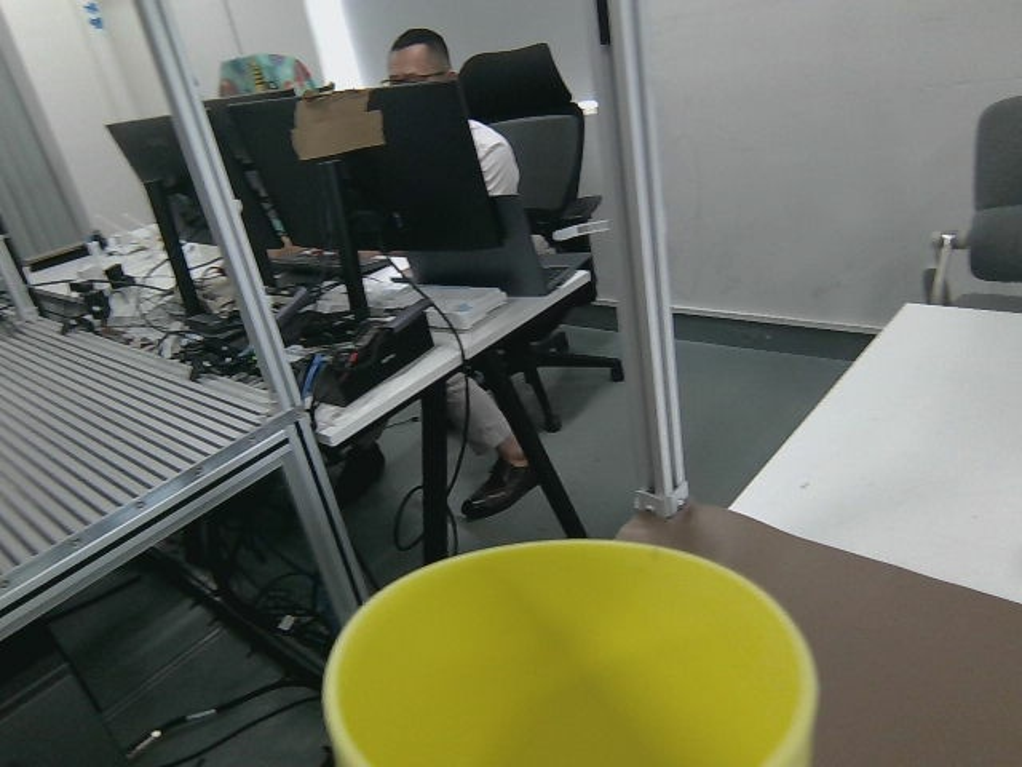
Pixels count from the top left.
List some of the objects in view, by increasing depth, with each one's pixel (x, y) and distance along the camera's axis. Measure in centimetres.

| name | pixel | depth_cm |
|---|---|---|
| brown mat | [915, 670] | 47.0 |
| aluminum frame | [644, 309] | 55.8 |
| aluminum frame | [305, 475] | 109.6 |
| brown cardboard piece | [334, 123] | 132.8 |
| black computer monitor | [423, 189] | 135.8 |
| black laptop | [513, 267] | 144.4 |
| aluminum frame | [11, 278] | 175.0 |
| gray office chair | [992, 242] | 175.5 |

